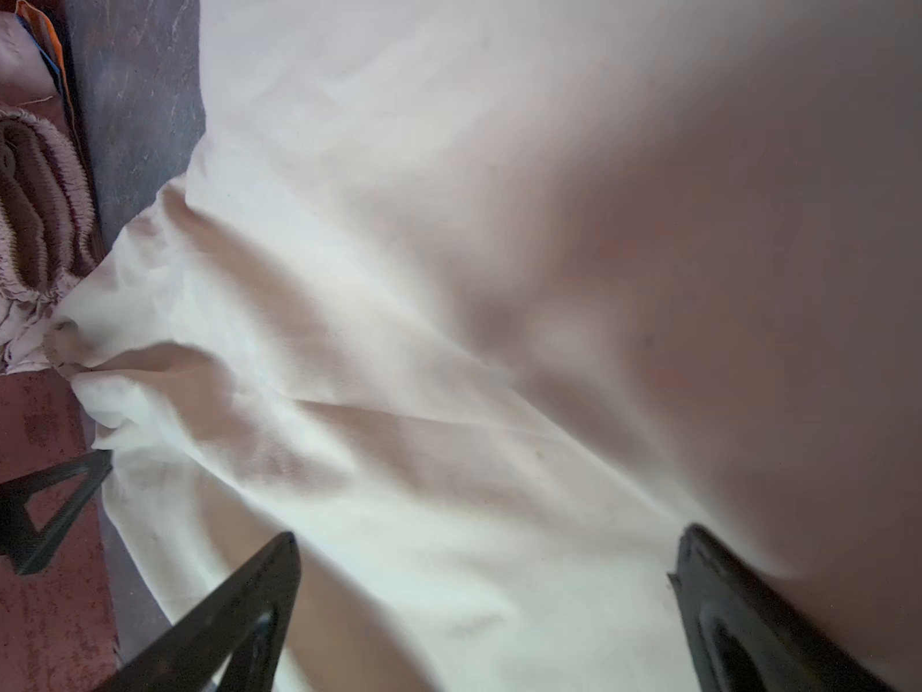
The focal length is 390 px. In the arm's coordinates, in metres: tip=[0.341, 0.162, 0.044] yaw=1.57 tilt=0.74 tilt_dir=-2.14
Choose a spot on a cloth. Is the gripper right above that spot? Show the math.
Cloth: pixel (479, 193)
Spot straight below the gripper: (540, 503)
Gap right in the image: about -0.011 m
Gap up in the image: about 0.085 m
Image right, in the arm's axes = (cos(yaw), sin(yaw)) = (cos(1.57), sin(1.57)) = (0.001, 1.000)
Image up, in the arm's axes = (-sin(yaw), cos(yaw)) = (-1.000, 0.001)
Move = gap right * image right + gap up * image up = -0.011 * (0.001, 1.000) + 0.085 * (-1.000, 0.001) = (-0.085, -0.011) m
Goal = tip + move = (0.341, 0.162) + (-0.085, -0.011) = (0.256, 0.151) m
Length of the move = sqrt((-0.085)^2 + (-0.011)^2) = 0.086 m
Lined up (within 0.02 m)? 0.086 >= 0.02, so no
